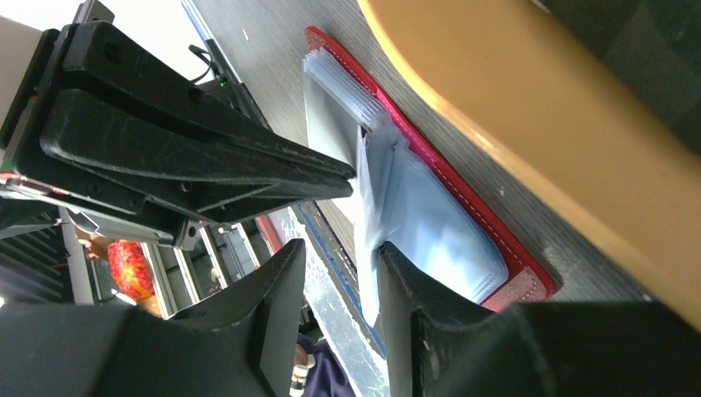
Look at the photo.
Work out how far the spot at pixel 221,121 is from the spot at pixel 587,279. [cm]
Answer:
14.4cm
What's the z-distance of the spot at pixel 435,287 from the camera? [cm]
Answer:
9.1cm
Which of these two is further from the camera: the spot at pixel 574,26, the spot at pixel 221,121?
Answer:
the spot at pixel 221,121
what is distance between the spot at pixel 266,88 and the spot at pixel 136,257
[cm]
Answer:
433.6cm
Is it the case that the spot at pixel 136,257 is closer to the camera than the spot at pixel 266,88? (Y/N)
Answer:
N
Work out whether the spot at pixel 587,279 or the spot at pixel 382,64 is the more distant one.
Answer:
the spot at pixel 382,64
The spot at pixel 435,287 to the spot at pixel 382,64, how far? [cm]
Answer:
9.4cm
